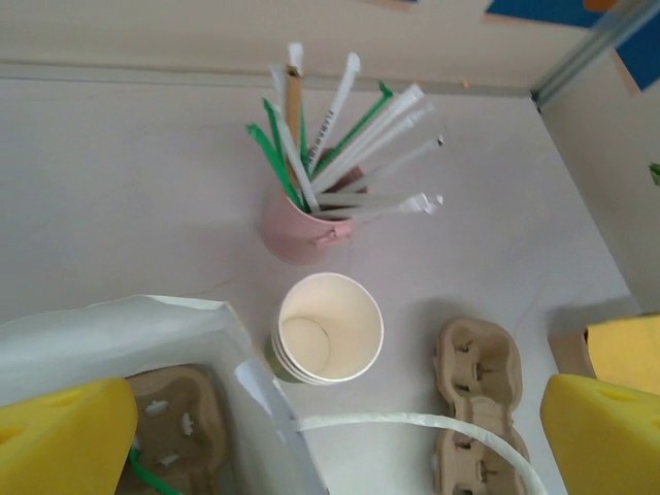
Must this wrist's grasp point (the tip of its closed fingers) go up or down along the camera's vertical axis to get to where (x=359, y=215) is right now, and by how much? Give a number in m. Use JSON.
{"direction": "up", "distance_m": 0.066}

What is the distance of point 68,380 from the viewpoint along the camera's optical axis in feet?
0.705

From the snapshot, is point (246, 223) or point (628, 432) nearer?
point (628, 432)

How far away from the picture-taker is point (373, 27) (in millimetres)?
589

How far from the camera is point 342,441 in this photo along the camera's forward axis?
42.7 centimetres

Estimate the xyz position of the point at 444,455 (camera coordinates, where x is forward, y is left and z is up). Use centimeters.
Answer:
(40.1, -11.4, -20.7)

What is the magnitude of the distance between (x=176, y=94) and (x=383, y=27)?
1.023 feet

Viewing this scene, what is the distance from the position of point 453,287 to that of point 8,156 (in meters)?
0.550

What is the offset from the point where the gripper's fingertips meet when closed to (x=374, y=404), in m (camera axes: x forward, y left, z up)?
(0.361, -0.048, -0.143)

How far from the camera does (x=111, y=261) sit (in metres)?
0.423

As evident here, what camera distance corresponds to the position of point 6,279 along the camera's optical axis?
38.5cm

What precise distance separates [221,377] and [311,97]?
1.396ft

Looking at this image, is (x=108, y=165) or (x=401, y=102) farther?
(x=108, y=165)

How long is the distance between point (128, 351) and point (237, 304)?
0.238m

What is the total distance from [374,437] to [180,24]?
1.788ft

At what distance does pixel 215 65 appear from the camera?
57.3cm

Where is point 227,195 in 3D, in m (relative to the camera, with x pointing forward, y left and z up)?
(0.498, 0.127, 0.063)

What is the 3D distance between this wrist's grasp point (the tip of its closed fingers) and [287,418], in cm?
9.9

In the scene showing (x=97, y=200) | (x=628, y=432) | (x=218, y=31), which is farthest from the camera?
(x=218, y=31)

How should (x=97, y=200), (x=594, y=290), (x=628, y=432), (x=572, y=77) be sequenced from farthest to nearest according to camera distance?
(x=572, y=77) > (x=594, y=290) > (x=97, y=200) > (x=628, y=432)

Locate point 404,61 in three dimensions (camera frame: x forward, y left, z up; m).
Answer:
(0.670, -0.123, 0.308)

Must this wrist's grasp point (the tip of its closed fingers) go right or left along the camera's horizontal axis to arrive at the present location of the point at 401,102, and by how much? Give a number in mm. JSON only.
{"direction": "right", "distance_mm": 67}

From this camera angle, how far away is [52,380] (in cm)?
20.2

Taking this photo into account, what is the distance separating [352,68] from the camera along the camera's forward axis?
14.98 inches

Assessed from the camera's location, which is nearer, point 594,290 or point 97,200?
point 97,200

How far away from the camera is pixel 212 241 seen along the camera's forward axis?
0.469 metres

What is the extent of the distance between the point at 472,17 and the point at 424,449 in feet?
2.026
